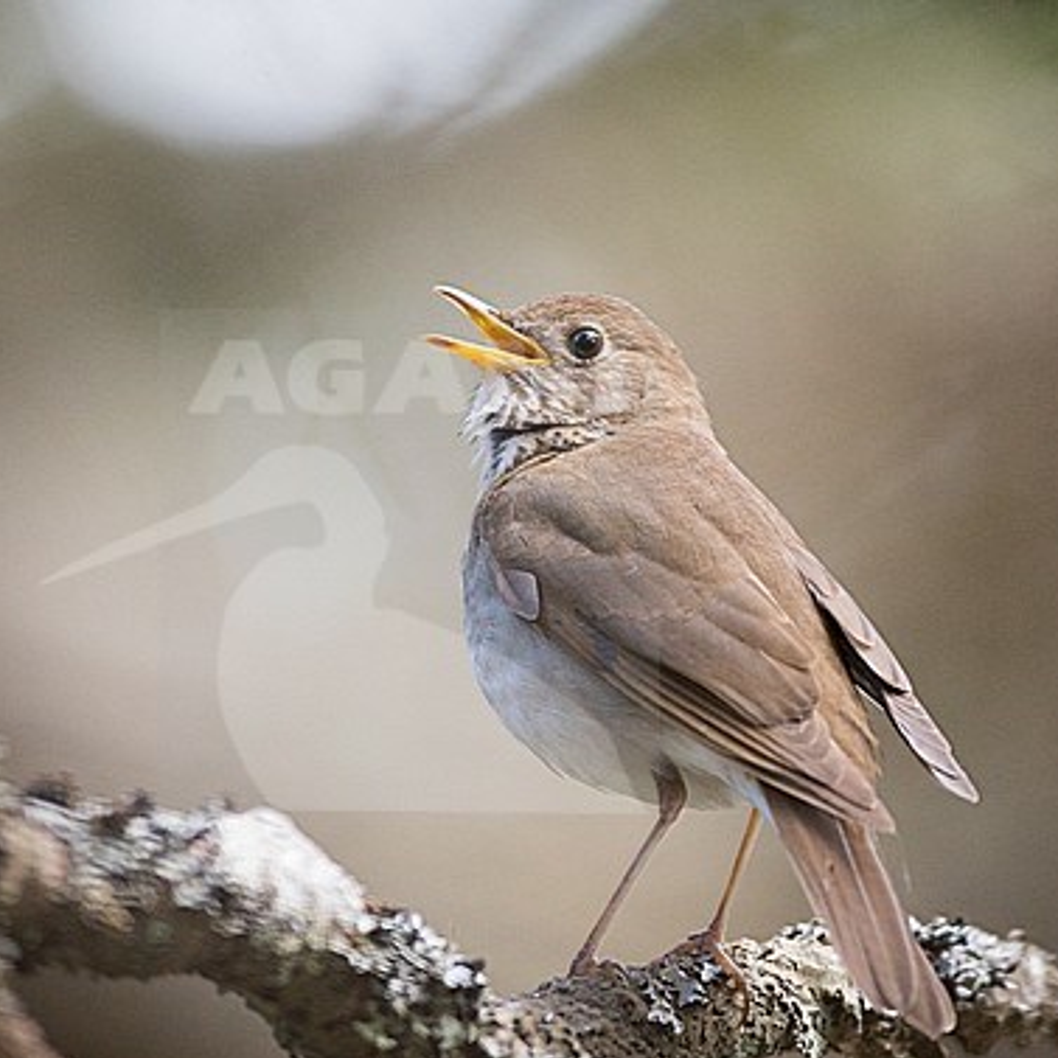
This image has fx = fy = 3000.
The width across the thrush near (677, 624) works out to 59 millimetres.
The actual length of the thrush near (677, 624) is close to 155 millimetres.
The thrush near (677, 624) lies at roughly 515 millimetres from the camera.
